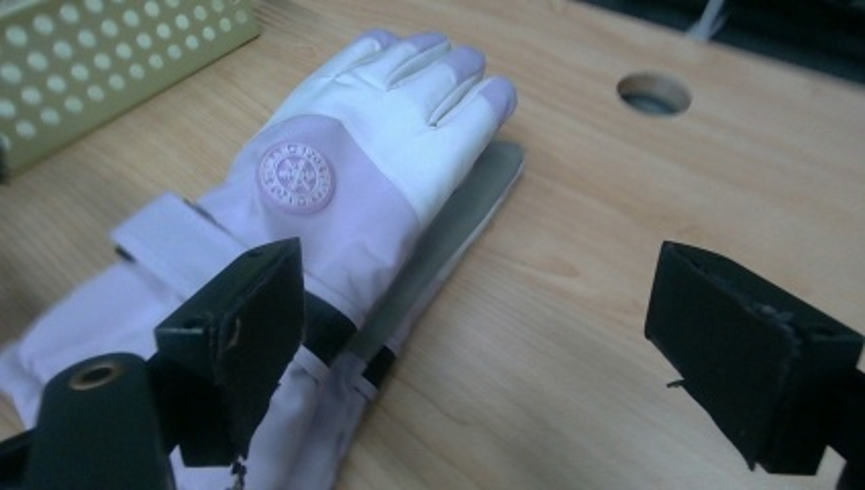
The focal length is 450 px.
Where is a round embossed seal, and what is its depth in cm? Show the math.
Position in the image: (296, 176)
Opposite edges: (260, 177), (331, 177)
Size in pixels = 331 − 260 = 71 px
Physical size ≈ 2.7 cm
Distance = focal length × physical size ÷ size in pixels = 450 × 2.7 ÷ 71 = 17.1 cm
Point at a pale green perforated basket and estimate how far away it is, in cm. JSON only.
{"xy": [94, 54], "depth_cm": 28.0}
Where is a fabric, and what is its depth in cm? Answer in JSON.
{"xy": [349, 168], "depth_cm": 18.2}
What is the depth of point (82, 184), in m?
0.274
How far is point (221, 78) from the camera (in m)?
0.336
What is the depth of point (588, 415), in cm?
18.8
